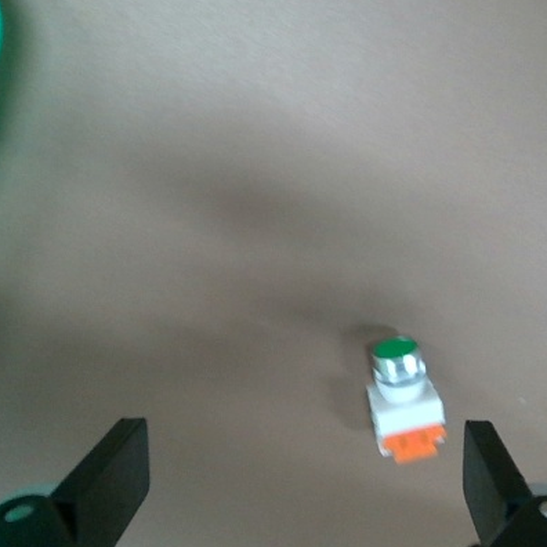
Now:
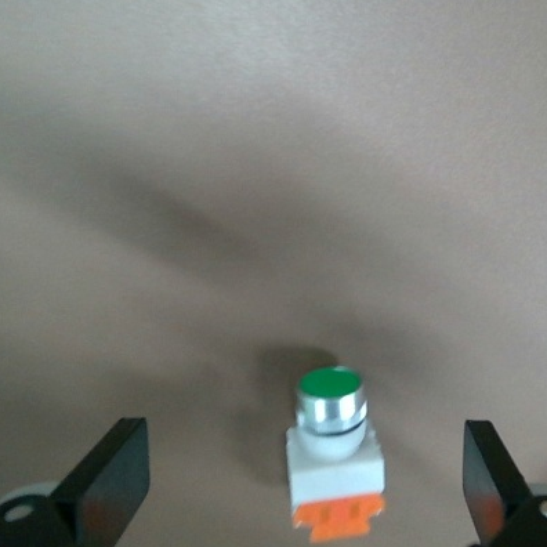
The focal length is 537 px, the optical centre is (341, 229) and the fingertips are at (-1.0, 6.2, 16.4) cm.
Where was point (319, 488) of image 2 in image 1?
[397, 423]
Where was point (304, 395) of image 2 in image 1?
[377, 358]
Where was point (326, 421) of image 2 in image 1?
[396, 375]
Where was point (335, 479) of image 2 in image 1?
[408, 416]
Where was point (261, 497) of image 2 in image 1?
[354, 439]
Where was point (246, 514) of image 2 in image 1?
[344, 453]
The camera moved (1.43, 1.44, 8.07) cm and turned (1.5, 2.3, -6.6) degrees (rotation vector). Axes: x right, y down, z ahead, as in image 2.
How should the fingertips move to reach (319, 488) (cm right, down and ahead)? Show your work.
Match in image 1: (397, 423)
Lens distortion: small
With the camera's turn undone = (397, 423) rotated by (-1.5, -2.3, 6.6) degrees = (352, 442)
Shift in y = 442 - 488 = -46 px
Pixels from centre = 442 - 229 = 213 px
Depth = (focal length · move down - pixels from centre · move ahead) / shift = (537 · 1.44 - 213 · 8.07) / (-46) = (773.28 - 1718.91) / (-46) = -945.63 / (-46) = 20.6 cm
Right of the camera = (x - centre x) · depth / focal length = (319 - 341) · 20.6 / 537 = -0.8 cm
Down from the camera = (y - centre y) · depth / focal length = (488 - 229) · 20.6 / 537 = 9.9 cm
From the fingertips = (right, down, depth) - fingertips = (-0.8, 9.9, 20.6) - (-1.0, 6.2, 16.4) = (0.2, 3.7, 4.2) cm
Would the fingertips close on that exact spot? no
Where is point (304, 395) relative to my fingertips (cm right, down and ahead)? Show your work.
Match in image 1: (377, 358)
Lens distortion: small
With the camera's turn undone = (377, 358) rotated by (-1.5, -2.3, 6.6) degrees = (340, 375)
Shift in x = 340 - 304 = 36 px
Pixels from centre = 340 - 341 = -1 px
Depth = (focal length · move right - pixels from centre · move ahead) / shift = (537 · 1.43 - (-1) · 8.07) / 36 = (767.91 - (-8.07)) / 36 = 775.98 / 36 = 21.6 cm
Right of the camera = (x - centre x) · depth / focal length = (304 - 341) · 21.6 / 537 = -1.5 cm
Down from the camera = (y - centre y) · depth / focal length = (395 - 229) · 21.6 / 537 = 6.7 cm
From the fingertips = (right, down, depth) - fingertips = (-1.5, 6.7, 21.6) - (-1.0, 6.2, 16.4) = (-0.5, 0.5, 5.2) cm
Would the fingertips close on that exact spot? no
